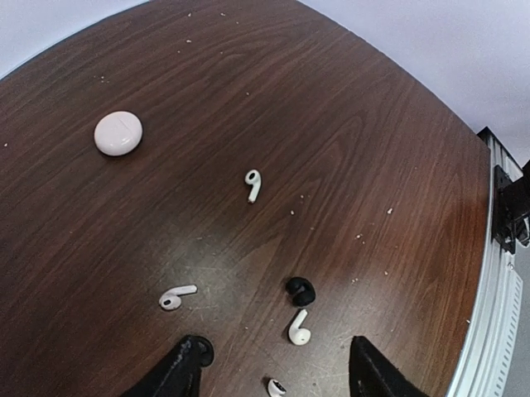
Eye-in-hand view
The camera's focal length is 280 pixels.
1. A mislabeled point sits on the black earbud at 299,287 although it was supposed to mark the white earbud at 170,301. Is the mistake an offset to the right or left?
Right
2. The white earbud at 170,301 should sit in the middle of the final image. Adding canvas is not allowed, only trimming: which side, right or left?
Right
